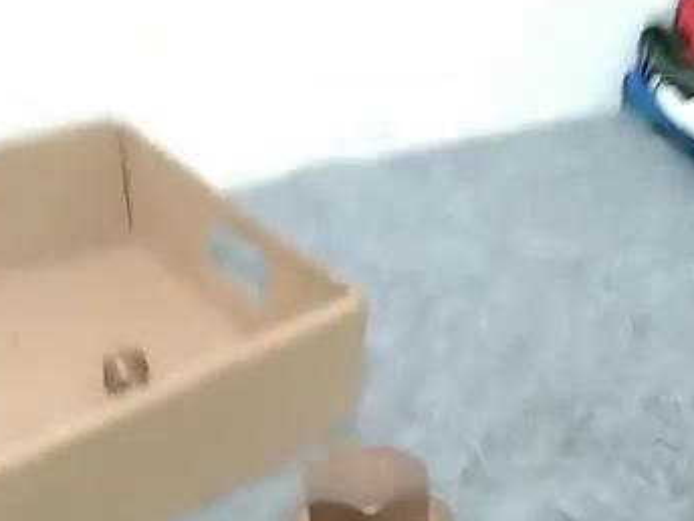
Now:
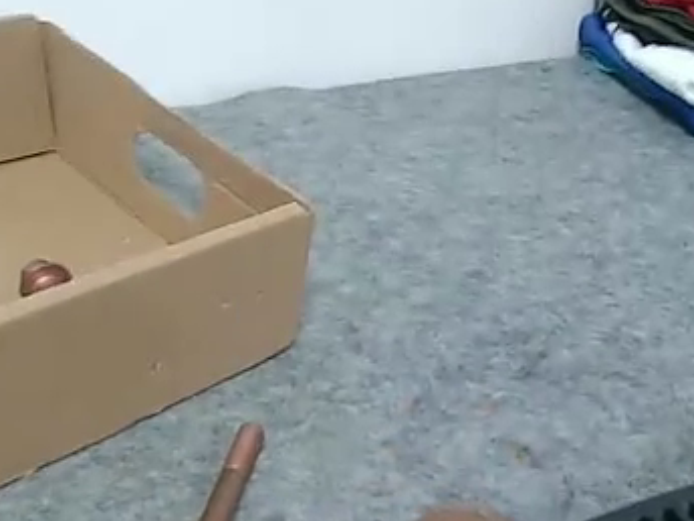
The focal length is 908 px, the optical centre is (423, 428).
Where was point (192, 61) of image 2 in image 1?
[255, 143]
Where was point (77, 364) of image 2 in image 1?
[160, 457]
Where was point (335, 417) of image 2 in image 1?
hidden
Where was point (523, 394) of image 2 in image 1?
[567, 462]
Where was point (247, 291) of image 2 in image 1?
[309, 381]
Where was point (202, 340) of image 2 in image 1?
[270, 426]
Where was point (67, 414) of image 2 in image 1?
[151, 501]
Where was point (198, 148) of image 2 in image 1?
[263, 243]
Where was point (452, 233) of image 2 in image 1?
[500, 301]
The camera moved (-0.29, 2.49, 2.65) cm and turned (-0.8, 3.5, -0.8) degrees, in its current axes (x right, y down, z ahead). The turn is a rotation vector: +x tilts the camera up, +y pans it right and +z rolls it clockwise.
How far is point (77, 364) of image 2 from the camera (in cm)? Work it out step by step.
Match in image 1: (160, 457)
Lens distortion: small
Corrected for the turn = (160, 457) rotated by (0.8, -3.5, 0.8) degrees = (99, 441)
Disparity in y = 441 − 364 = 77 px
Pixels from centre = 441 − 428 = 13 px
Depth = (focal length × move down − pixels from centre × move ahead) ÷ disparity = (908 × 2.49 − 13 × 2.65) ÷ 77 = (2260.92 − 34.45) ÷ 77 = 2226.47 ÷ 77 = 28.9 cm
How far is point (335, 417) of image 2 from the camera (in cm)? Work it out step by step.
Match in image 1: hidden, so can't triangulate
Depth ≈ 35.7 cm
